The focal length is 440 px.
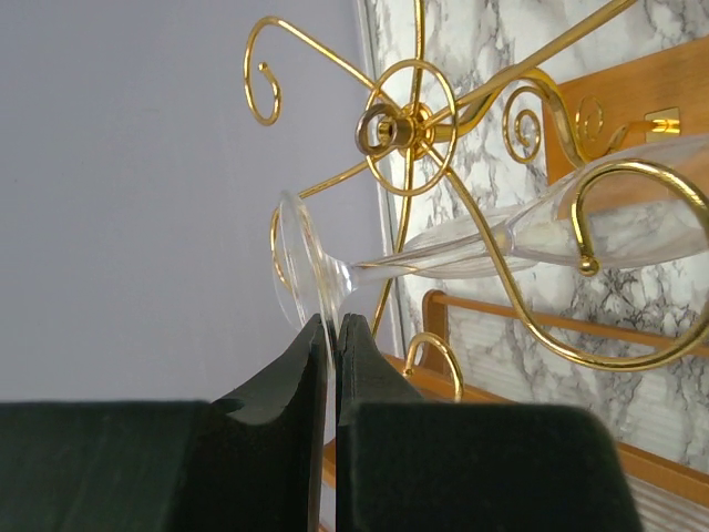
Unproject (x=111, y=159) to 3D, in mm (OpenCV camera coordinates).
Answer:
(-282, -129, 491)

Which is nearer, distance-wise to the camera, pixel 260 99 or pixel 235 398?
pixel 235 398

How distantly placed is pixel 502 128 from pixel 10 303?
565 millimetres

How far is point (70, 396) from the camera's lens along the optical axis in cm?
47.5

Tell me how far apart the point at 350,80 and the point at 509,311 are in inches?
16.79

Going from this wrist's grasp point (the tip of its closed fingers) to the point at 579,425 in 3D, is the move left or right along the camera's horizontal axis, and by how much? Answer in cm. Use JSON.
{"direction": "right", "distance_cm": 2.5}

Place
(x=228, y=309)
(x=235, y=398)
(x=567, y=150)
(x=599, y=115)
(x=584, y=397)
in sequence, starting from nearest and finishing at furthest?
(x=235, y=398)
(x=567, y=150)
(x=599, y=115)
(x=584, y=397)
(x=228, y=309)

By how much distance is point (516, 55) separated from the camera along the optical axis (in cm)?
47.4

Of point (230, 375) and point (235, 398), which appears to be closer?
point (235, 398)

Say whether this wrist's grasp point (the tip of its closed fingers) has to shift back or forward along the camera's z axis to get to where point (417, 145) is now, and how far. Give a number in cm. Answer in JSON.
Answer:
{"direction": "forward", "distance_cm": 4.0}

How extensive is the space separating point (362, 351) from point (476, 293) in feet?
1.628

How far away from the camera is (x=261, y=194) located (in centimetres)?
60.0

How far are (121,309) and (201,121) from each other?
0.251 metres

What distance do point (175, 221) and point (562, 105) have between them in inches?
17.59

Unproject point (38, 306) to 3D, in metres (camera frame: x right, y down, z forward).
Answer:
(-0.340, 0.037, 0.455)

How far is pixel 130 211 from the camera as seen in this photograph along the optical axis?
505 mm

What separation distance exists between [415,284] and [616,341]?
11.70 inches

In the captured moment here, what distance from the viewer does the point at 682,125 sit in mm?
351

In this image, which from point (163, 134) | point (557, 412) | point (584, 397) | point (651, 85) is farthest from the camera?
point (163, 134)

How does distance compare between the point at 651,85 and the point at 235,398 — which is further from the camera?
the point at 651,85

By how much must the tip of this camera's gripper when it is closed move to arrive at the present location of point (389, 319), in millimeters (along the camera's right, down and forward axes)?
(59, 62, 586)

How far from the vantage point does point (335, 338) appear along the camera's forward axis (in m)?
0.121

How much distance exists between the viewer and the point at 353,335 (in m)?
0.122

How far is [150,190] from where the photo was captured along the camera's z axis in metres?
0.516

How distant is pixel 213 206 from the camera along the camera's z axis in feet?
1.842

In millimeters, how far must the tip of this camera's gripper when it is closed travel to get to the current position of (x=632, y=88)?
379

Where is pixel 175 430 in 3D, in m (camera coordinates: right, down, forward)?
(-0.014, 0.012, 0.033)
